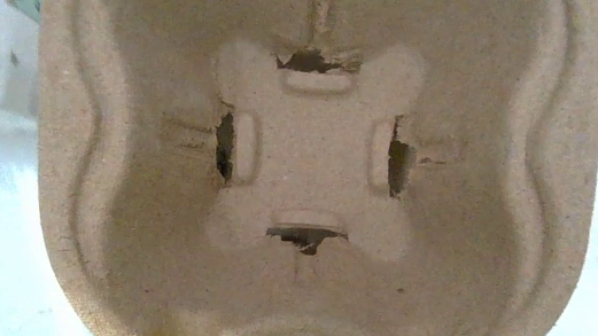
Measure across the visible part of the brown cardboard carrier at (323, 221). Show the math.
True size: about 9.6 cm
Opposite edges: (43, 221), (589, 221)
Apparent size = 589 - 43 = 546 px
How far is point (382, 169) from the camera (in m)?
0.11
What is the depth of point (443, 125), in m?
0.10
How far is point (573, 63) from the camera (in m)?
0.07
